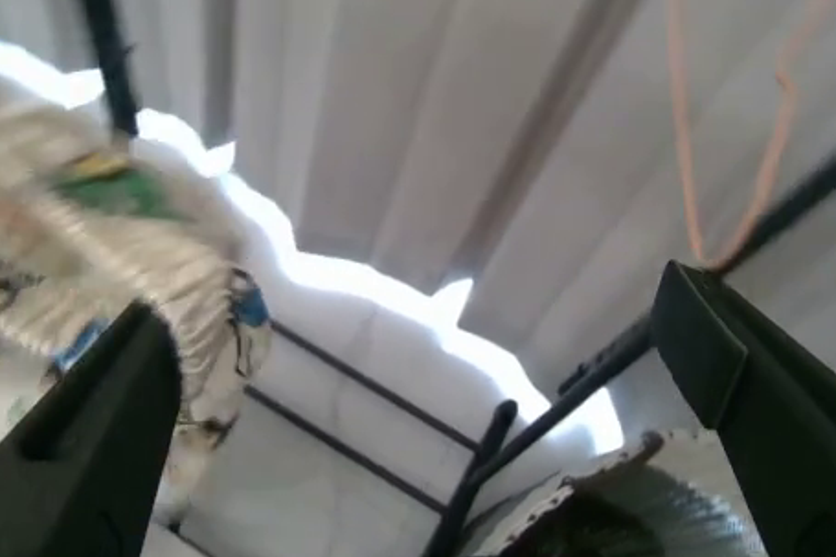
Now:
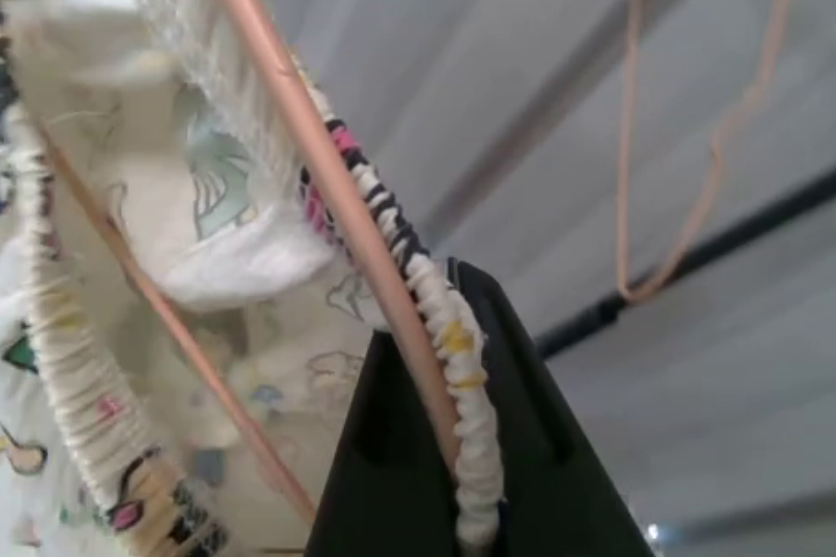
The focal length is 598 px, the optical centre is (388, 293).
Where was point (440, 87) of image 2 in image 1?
[459, 93]
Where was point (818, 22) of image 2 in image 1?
out of view
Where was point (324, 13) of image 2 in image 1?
[322, 61]
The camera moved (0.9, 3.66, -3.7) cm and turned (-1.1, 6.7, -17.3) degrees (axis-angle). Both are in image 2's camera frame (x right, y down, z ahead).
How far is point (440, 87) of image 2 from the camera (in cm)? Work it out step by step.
Same point in image 1: (459, 93)
Lens distortion: small
Corrected for the turn = (459, 93) rotated by (1.1, -6.7, 17.3) degrees = (447, 103)
Shift in y = 103 − 87 = 16 px
Pixels from centre = 103 − 293 = -190 px
Depth = (focal length × move down − pixels from centre × move ahead) ÷ shift = (598 × 3.66 − (-190) × (-3.7)) ÷ 16 = (2188.68 − 703) ÷ 16 = 1485.68 ÷ 16 = 92.9 cm
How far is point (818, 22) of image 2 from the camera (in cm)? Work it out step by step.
Same point in image 1: out of view, so can't triangulate
Depth by eye ≈ 61.3 cm
